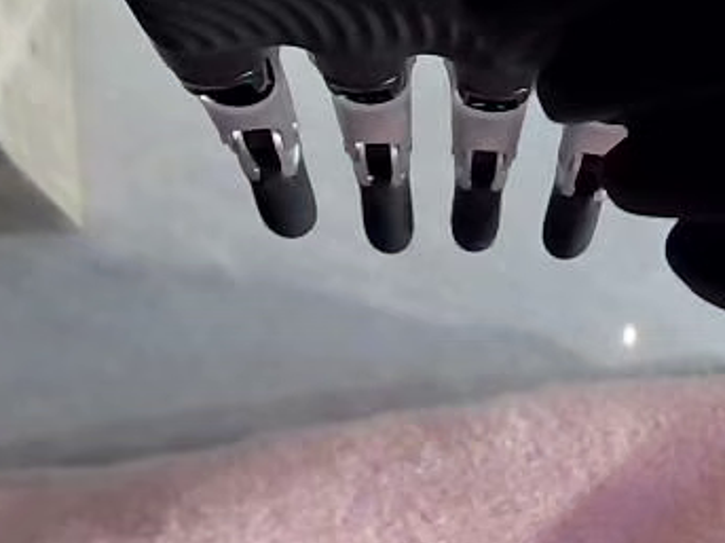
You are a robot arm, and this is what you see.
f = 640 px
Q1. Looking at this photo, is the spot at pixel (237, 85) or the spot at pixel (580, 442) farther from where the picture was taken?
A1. the spot at pixel (580, 442)

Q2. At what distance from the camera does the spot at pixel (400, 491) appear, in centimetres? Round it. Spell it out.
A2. nineteen centimetres

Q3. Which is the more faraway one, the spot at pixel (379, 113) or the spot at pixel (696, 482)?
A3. the spot at pixel (696, 482)

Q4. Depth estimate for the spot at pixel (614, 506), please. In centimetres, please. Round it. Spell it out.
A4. nineteen centimetres

